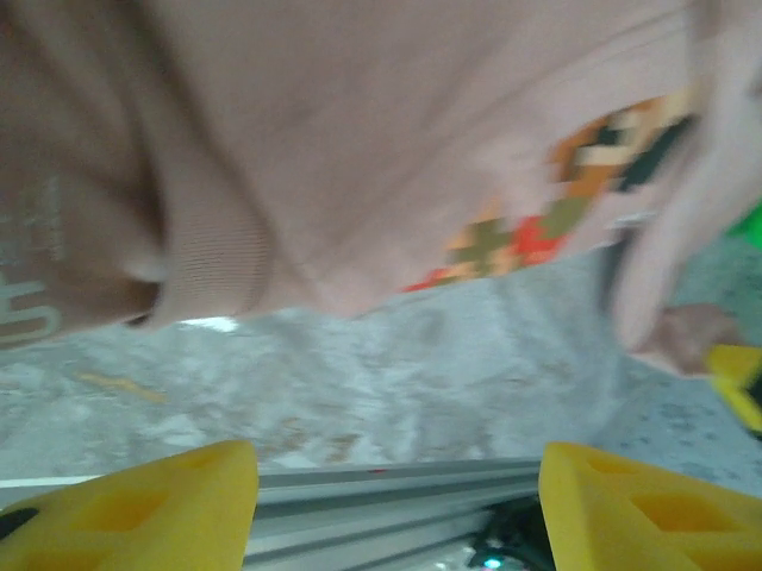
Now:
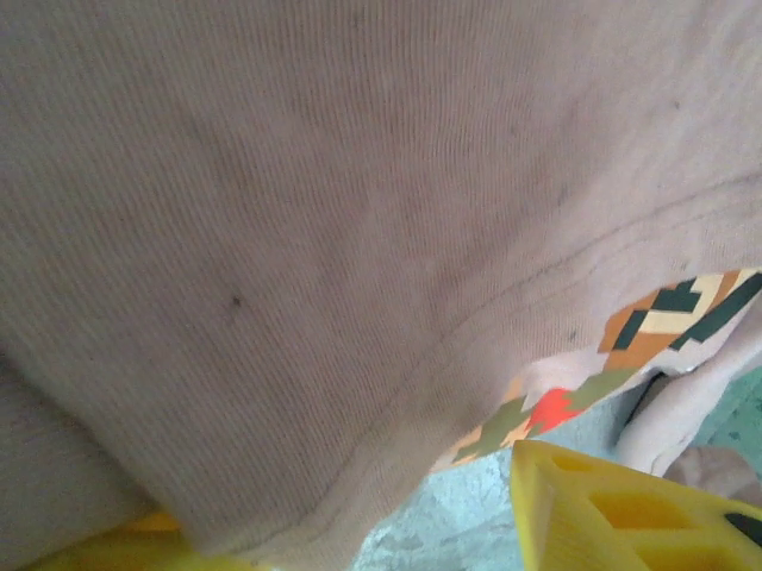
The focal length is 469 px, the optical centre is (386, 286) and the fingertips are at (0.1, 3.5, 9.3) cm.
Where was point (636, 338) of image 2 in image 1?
[586, 170]
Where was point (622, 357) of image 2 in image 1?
[579, 186]
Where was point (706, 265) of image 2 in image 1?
[631, 91]
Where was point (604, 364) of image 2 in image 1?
[565, 192]
